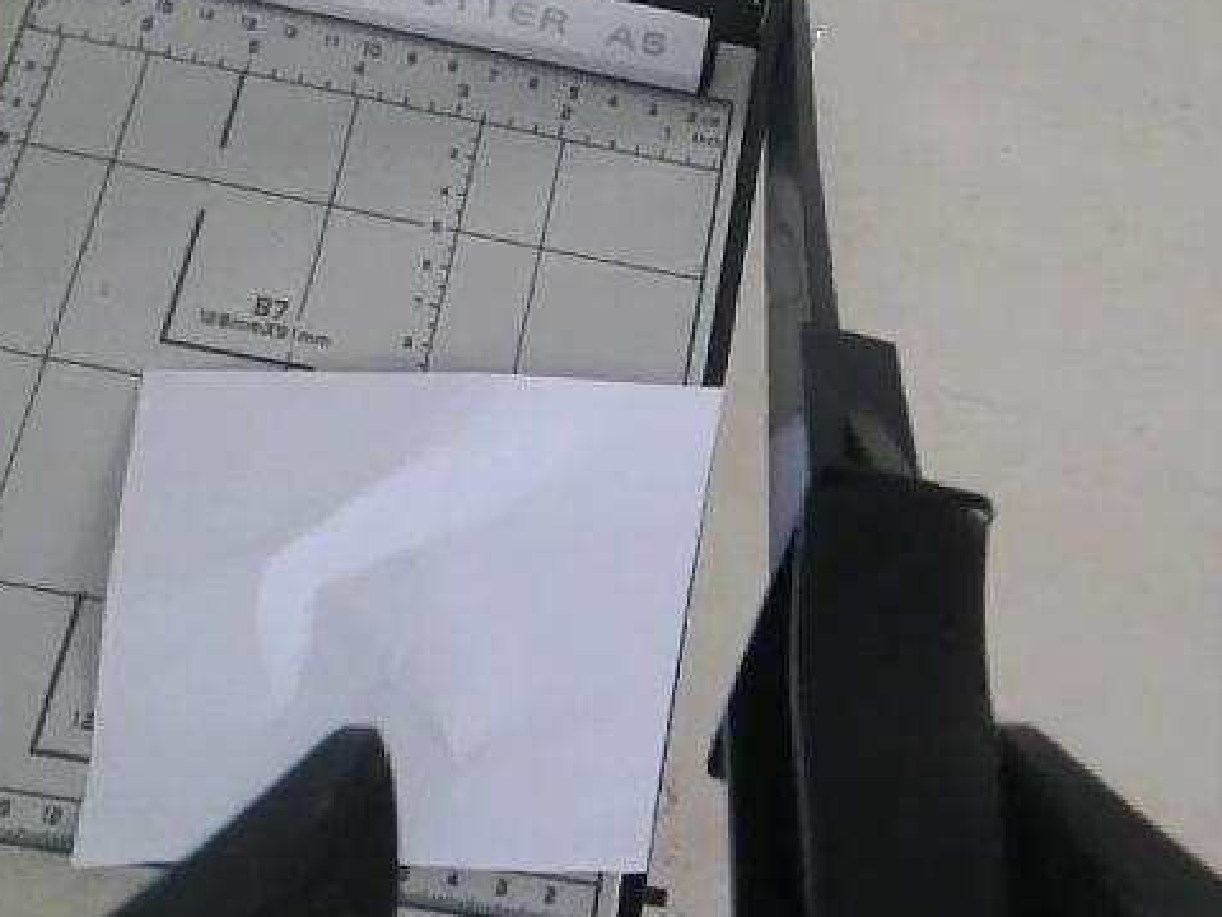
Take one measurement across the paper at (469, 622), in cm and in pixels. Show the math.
Real size ≈ 12.0 cm
Edge pixels: (106, 617), (681, 625)
Apparent size = √((681 − 106)² + (625 − 617)²) = 575 px
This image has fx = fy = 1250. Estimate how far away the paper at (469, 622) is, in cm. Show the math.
Distance from the camera = focal length × real size / apparent size = 1250 × 12.0 / 575 = 26.1 cm
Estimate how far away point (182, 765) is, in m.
0.26
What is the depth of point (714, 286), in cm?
30.0
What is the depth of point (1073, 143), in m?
0.37
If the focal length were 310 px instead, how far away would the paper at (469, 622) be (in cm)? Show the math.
Distance from the camera = focal length × real size / apparent size = 310 × 12.0 / 575 = 6.5 cm
